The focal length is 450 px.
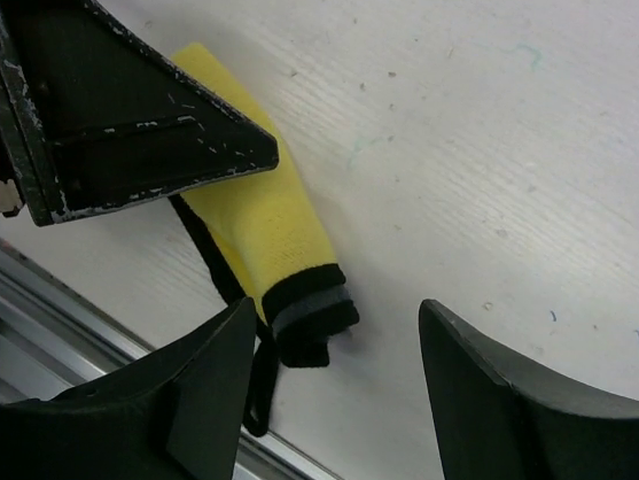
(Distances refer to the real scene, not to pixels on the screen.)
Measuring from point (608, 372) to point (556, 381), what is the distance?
156 mm

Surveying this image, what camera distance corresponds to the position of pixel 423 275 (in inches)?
8.65

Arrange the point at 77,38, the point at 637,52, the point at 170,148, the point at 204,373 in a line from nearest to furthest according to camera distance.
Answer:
the point at 204,373, the point at 77,38, the point at 170,148, the point at 637,52

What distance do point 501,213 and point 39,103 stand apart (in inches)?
7.41

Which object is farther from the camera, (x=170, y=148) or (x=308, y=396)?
(x=308, y=396)

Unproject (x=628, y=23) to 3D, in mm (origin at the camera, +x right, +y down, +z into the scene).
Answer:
(142, -100, 203)

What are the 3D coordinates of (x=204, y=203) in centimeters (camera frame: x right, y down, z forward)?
(-5.3, -1.7, 21.1)

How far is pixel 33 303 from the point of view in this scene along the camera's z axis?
0.26 meters

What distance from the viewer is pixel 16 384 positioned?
26.1 cm

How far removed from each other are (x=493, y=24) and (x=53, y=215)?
204 millimetres

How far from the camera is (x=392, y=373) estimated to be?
0.22 metres

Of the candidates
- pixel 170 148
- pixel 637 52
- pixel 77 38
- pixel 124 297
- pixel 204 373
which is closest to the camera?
pixel 204 373

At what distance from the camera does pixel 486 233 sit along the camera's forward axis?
214 mm

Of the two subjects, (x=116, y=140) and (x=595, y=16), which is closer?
(x=116, y=140)

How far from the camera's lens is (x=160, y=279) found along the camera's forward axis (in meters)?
0.25

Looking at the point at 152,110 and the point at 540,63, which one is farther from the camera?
the point at 540,63

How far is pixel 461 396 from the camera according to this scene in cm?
9.4

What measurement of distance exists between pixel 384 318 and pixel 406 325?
0.037 feet

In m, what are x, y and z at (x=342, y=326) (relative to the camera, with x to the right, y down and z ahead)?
(0.010, 0.036, 0.188)

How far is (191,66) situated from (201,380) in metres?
0.17

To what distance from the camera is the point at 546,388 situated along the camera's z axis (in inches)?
3.00

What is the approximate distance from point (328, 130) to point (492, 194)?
87 millimetres

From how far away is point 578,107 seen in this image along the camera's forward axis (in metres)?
0.21
